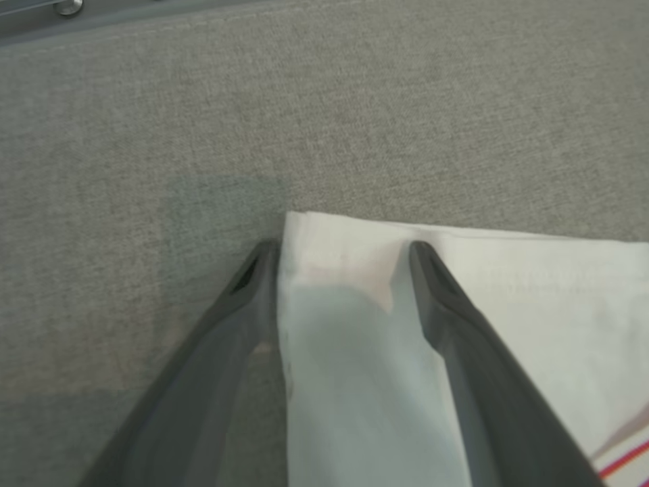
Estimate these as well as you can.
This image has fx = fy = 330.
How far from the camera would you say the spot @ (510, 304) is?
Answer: 11.2 cm
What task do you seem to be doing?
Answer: You seem to be handling a piece of white cloth, perhaps to grasp or fold it.
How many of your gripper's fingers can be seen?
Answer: Two of your gripper's fingers can be seen.
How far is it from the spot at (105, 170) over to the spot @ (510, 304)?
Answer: 14.1 cm
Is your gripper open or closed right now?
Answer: Your gripper is open, with a gap between its fingertips.
